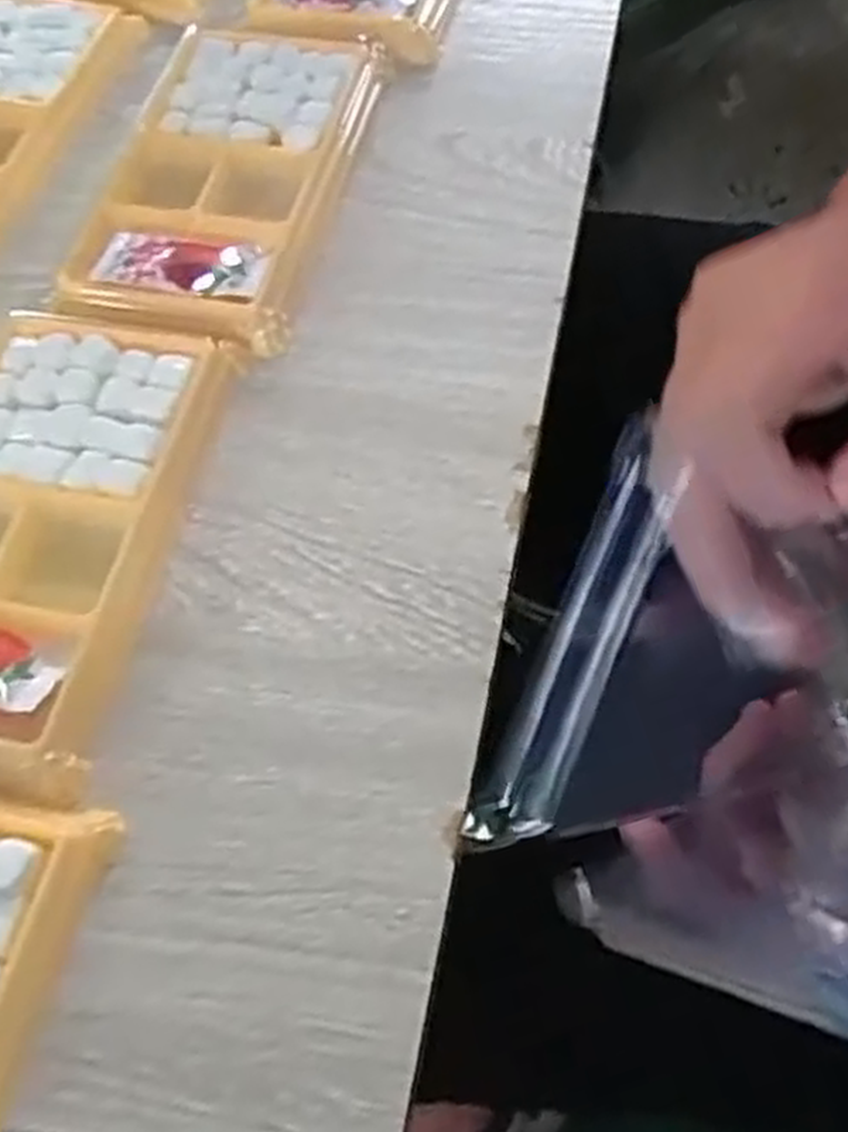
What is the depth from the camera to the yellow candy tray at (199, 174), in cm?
35.6
